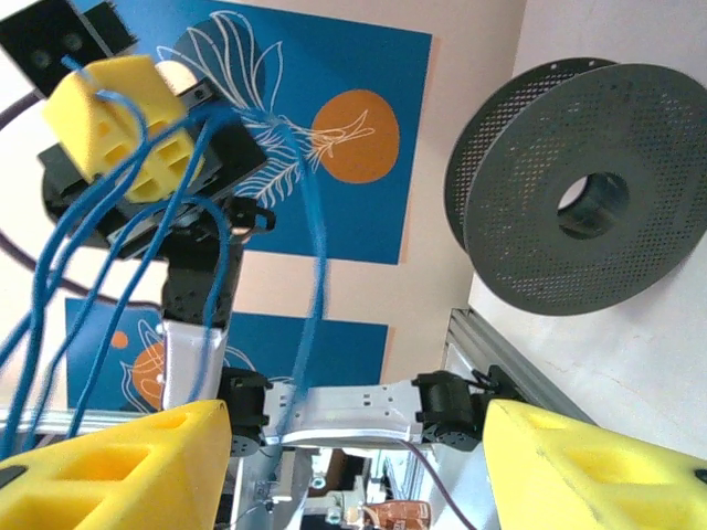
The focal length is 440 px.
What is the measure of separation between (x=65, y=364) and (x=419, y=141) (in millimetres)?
797

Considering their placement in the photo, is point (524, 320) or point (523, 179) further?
point (524, 320)

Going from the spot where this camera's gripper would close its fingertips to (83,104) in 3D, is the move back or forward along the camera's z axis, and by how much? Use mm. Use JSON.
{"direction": "forward", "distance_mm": 63}

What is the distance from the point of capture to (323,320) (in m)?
0.857

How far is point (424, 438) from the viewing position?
1.737 feet

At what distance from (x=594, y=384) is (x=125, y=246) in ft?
1.490

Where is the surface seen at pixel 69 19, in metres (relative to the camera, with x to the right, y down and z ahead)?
(-0.145, -0.127, 0.222)

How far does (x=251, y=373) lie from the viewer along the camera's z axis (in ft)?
1.790

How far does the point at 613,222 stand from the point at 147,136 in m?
0.329

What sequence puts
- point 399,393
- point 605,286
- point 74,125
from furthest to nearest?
point 399,393 → point 605,286 → point 74,125

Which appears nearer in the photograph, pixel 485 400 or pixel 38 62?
pixel 38 62

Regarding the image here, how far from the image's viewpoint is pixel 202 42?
72.0 cm

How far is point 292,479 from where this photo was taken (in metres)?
1.026

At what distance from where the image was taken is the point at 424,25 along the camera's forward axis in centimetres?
74.0

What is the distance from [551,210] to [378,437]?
0.349m

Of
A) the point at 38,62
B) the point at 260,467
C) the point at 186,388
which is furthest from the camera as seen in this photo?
the point at 260,467

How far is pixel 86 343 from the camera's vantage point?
0.828 metres

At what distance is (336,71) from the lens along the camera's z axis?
2.452 feet

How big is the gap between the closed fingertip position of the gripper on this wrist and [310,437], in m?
0.467

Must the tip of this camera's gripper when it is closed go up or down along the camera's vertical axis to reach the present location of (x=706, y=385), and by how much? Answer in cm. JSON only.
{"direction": "down", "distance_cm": 5.9}

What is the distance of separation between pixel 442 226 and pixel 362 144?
216 millimetres

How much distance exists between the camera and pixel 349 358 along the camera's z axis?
88.3 centimetres

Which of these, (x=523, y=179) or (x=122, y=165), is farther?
(x=523, y=179)

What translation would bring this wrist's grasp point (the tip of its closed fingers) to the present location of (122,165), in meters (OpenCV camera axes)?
(-0.093, -0.073, 0.078)

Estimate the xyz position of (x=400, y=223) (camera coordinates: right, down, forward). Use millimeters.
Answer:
(93, -78, 821)

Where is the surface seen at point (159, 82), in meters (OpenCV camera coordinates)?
(-0.079, -0.075, 0.177)

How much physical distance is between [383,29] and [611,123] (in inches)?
21.82
